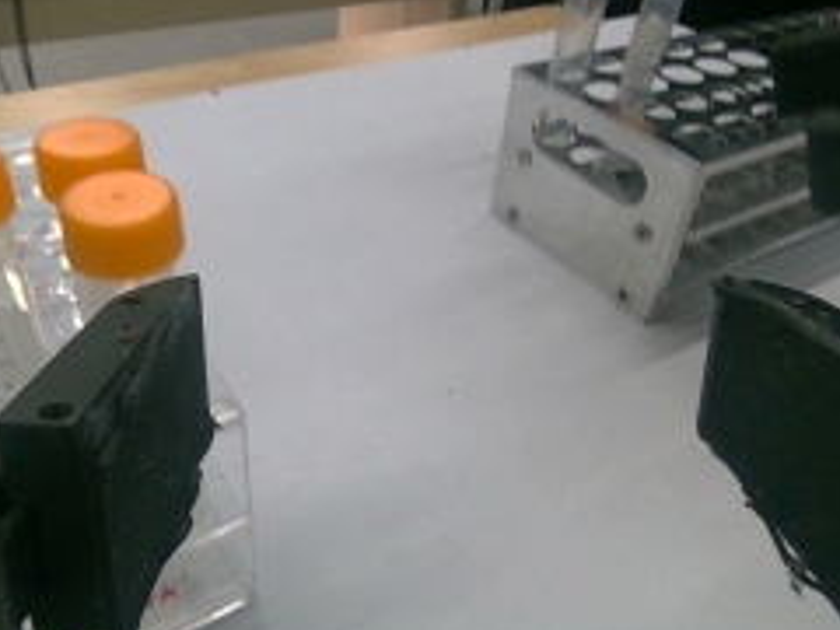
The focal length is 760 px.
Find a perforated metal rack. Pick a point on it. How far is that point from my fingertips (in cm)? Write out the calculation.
Where the fingertips would meet: at (445, 328), depth: about 11.2 cm
Perforated metal rack: at (663, 197), depth: about 28.3 cm
Forward = object depth - fingertip depth = 28.3 - 11.2 = 17.1 cm
Right of the fingertips: about 9.7 cm
Down from the fingertips: about -4.6 cm
Total distance = sqrt(forward^2 + right^2 + down^2) = sqrt(17.1^2 + 9.7^2 + (-4.6)^2) = 20.2 cm
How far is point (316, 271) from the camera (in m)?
0.328
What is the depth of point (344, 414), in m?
0.263
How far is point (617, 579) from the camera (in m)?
0.219
